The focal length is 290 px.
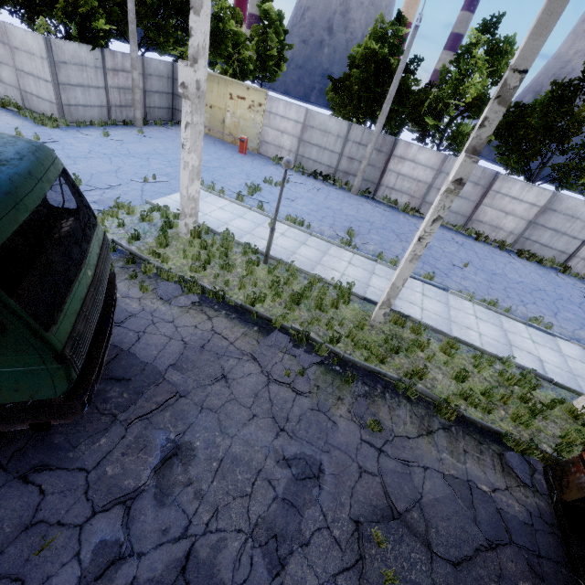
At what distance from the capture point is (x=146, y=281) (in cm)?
788

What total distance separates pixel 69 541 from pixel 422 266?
1345 cm

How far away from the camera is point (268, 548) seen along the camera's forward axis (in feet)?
13.6

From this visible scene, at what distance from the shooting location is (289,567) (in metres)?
4.05

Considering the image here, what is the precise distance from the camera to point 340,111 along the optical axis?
2523cm

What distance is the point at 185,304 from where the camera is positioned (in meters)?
7.45

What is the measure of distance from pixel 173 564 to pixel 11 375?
3097mm

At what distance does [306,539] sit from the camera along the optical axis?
4.34 metres

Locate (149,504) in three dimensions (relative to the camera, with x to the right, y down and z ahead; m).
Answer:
(-2.06, 3.05, 4.21)

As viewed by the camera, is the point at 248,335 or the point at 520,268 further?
the point at 520,268

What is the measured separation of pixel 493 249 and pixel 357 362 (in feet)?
50.0

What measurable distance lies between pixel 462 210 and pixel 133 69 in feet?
70.8

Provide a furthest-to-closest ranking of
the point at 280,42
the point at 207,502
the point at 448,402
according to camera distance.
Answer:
the point at 280,42
the point at 448,402
the point at 207,502

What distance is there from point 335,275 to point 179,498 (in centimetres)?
789

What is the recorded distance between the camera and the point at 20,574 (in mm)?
3395

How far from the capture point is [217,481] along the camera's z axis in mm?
4645

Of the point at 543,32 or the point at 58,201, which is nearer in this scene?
the point at 543,32

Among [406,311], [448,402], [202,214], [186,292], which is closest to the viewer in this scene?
[448,402]

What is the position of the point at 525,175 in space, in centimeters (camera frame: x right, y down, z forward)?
(1367, -685, 1719)

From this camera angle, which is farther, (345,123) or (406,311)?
(345,123)

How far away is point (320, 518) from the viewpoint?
4.59 metres

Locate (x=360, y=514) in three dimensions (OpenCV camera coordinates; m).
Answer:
(1.11, 3.62, 4.78)

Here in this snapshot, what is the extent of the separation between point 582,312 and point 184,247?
57.4ft
